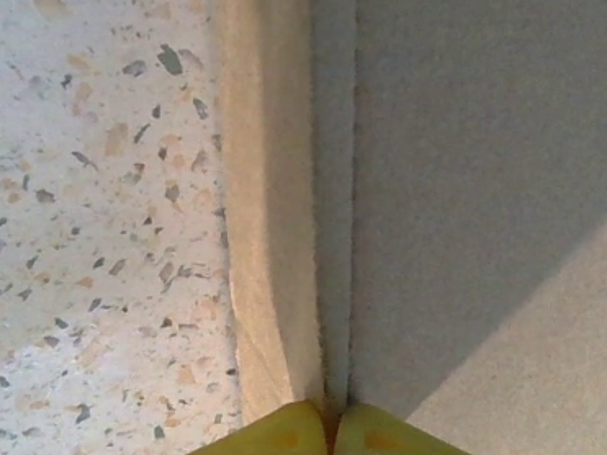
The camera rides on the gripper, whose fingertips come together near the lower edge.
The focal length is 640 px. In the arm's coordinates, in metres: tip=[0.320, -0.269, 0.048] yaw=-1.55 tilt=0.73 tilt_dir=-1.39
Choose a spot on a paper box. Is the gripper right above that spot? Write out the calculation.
Paper box: at (568, 146)
Spot straight below the gripper: (247, 377)
Gap right in the image ≈ 0.037 m
Gap up in the image ≈ 0.041 m
Image right, in the arm's axes = (cos(yaw), sin(yaw)) = (cos(-1.55), sin(-1.55)) = (0.021, -1.000)
Image up, in the arm's axes = (-sin(yaw), cos(yaw)) = (1.000, 0.021)
Move = gap right * image right + gap up * image up = 0.037 * (0.021, -1.000) + 0.041 * (1.000, 0.021) = (0.042, -0.036) m
Target = tip + move = (0.320, -0.269) + (0.042, -0.036) = (0.362, -0.305) m
Distance to move = sqrt(0.042^2 + (-0.036)^2) = 0.055 m
Lined up (within 0.02 m)? 0.055 >= 0.02, so no
